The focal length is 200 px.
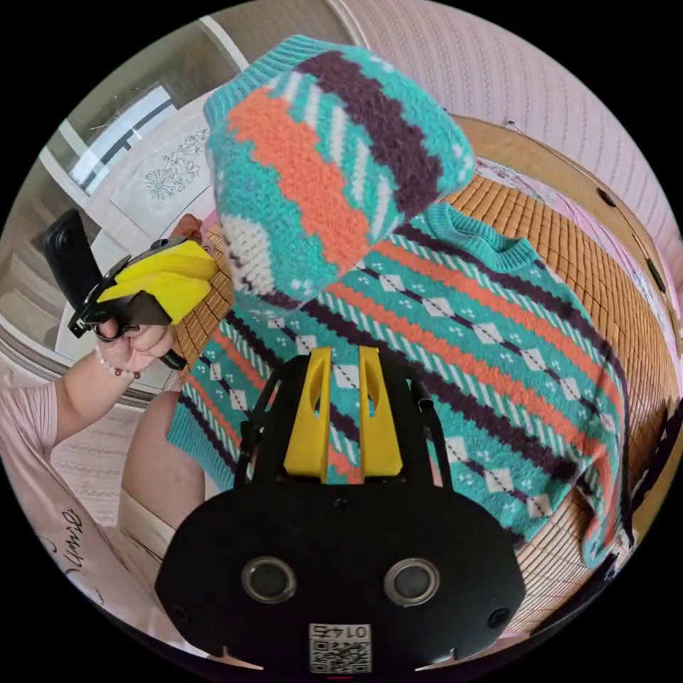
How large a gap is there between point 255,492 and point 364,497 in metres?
0.031

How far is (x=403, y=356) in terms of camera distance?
240 mm

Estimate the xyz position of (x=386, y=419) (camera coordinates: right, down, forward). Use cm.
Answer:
(1.7, 2.8, 7.4)

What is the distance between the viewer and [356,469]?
20.7 cm

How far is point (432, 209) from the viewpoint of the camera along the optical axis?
28.3 cm

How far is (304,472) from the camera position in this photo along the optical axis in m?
0.058

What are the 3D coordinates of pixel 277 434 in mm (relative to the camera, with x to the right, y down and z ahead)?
(-24, 32, 69)

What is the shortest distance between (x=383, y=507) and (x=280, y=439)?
0.043 m

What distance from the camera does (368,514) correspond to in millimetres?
41

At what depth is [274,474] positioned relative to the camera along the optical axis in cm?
5.6

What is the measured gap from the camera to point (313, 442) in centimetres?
6.7

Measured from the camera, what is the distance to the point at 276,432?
0.069 metres

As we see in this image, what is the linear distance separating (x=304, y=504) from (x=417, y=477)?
3.6 centimetres

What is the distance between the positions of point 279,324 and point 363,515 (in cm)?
29.2

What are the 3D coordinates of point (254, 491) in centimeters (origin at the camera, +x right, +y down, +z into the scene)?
(-2.5, 4.1, 4.6)

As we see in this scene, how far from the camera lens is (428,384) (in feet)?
0.728
